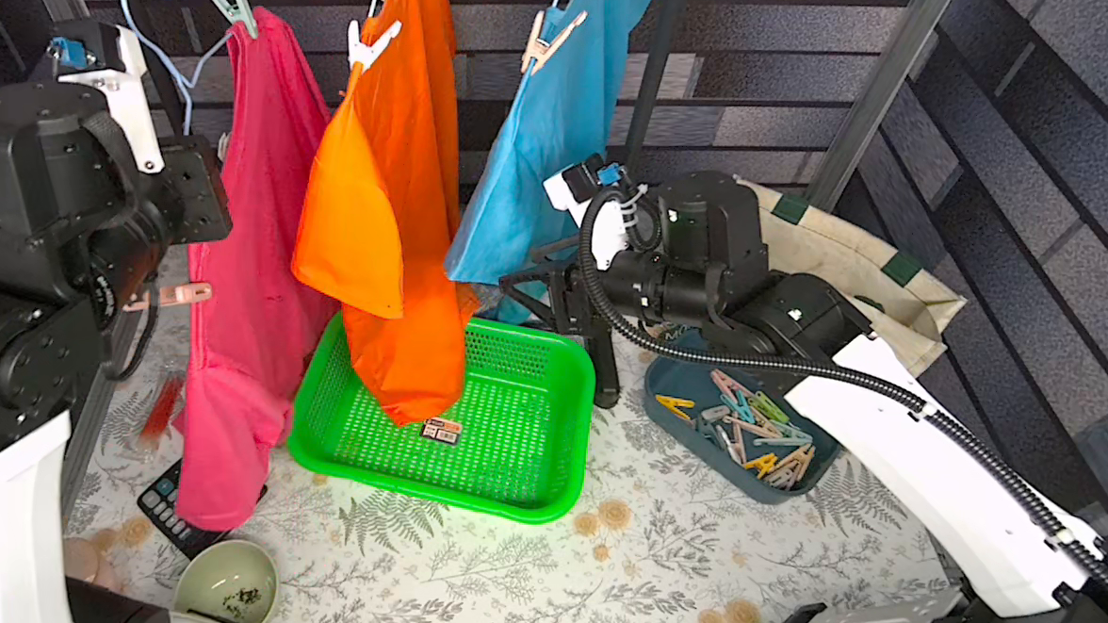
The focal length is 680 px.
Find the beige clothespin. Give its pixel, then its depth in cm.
(541, 48), 60.3 cm
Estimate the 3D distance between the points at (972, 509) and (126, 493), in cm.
91.3
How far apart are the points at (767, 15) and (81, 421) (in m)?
1.18
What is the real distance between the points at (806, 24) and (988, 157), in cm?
30.3
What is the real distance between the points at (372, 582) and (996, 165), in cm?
93.0
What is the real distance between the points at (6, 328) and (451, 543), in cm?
67.7
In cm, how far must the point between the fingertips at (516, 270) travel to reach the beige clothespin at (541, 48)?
20.8
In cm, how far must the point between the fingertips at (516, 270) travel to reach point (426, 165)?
22.1
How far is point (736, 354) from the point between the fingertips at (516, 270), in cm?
23.4
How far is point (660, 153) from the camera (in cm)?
119.8
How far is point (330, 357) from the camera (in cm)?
94.5
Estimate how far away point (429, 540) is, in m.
0.86
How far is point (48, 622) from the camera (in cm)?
37.4
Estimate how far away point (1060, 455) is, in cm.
76.1
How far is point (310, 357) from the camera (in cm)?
93.1
